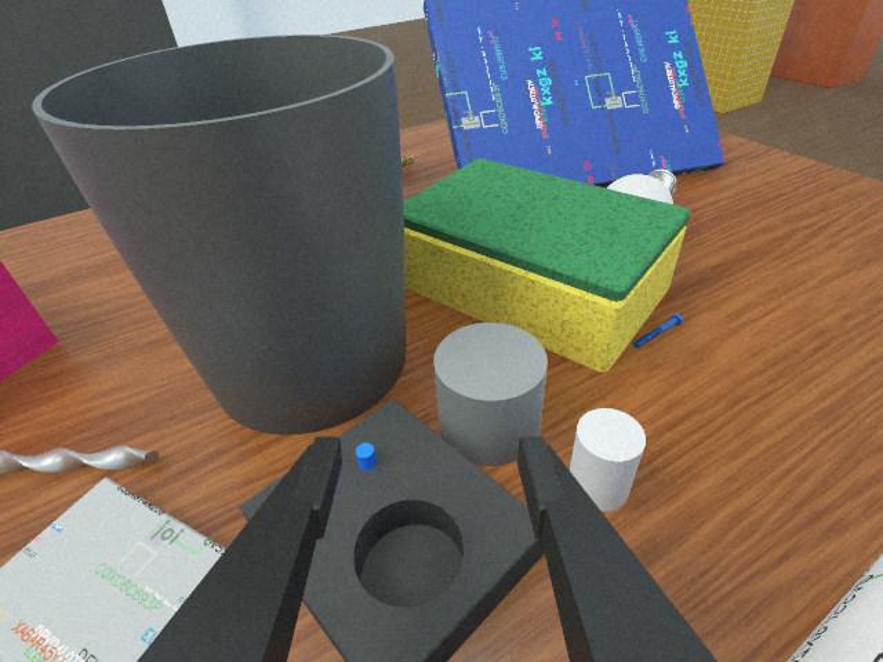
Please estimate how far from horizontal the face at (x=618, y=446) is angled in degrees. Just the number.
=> 0
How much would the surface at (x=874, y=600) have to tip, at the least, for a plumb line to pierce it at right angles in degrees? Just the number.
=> 66
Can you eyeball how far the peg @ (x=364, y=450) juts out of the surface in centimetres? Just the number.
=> 0.6
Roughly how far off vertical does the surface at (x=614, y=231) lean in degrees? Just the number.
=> 90
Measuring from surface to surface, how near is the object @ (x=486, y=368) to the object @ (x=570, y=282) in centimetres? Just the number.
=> 2.6
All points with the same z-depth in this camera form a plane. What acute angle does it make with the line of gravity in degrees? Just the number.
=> 40
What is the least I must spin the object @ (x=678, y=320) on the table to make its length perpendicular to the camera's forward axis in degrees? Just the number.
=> 34
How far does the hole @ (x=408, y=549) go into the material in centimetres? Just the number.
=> 1.3
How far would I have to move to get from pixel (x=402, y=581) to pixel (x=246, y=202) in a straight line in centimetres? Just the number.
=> 10.5
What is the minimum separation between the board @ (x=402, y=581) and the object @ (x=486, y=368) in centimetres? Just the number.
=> 0.5
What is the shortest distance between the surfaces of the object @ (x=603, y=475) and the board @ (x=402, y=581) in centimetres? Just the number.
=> 1.9
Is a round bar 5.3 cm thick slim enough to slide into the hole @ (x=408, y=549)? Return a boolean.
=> False
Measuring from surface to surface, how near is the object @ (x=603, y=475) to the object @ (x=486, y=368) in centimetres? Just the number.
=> 1.4
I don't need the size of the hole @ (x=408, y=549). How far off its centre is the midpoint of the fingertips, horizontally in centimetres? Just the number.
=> 1.0
